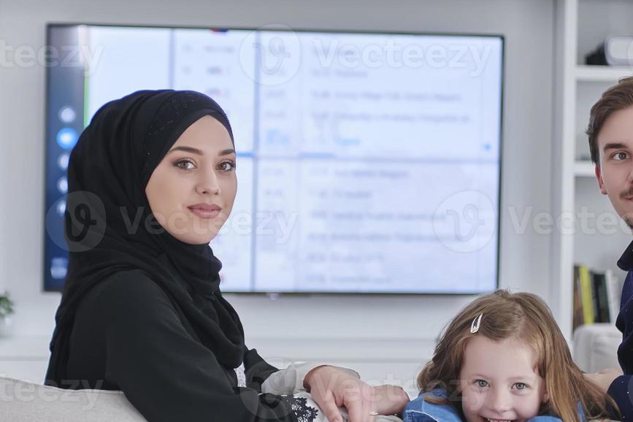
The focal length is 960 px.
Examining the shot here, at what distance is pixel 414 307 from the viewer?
13.9 ft

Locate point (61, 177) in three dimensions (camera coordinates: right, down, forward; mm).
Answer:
(-1068, -142, 4020)

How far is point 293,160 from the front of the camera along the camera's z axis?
4.08 metres

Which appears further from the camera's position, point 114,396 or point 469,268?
point 469,268

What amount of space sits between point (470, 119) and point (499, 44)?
35cm

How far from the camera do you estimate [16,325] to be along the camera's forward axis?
161 inches

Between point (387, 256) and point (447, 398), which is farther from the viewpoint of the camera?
point (387, 256)

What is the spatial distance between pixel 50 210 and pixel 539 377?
303 cm

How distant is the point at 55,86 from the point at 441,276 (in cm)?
182

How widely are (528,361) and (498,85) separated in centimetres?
296

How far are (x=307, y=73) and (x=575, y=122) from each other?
122 centimetres

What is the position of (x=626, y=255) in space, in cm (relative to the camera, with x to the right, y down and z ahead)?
(55, 8, 170)

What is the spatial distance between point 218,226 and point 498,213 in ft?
8.90

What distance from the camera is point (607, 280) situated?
406 centimetres

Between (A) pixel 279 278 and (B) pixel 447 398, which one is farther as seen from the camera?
(A) pixel 279 278

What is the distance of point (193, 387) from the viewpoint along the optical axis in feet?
3.94

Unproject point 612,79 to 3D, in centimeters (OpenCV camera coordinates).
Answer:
(126, -56, 410)

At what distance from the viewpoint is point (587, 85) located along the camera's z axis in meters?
4.29

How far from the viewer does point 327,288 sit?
13.5 ft

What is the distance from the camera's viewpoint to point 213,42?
4041 millimetres

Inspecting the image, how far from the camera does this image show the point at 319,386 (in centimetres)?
138
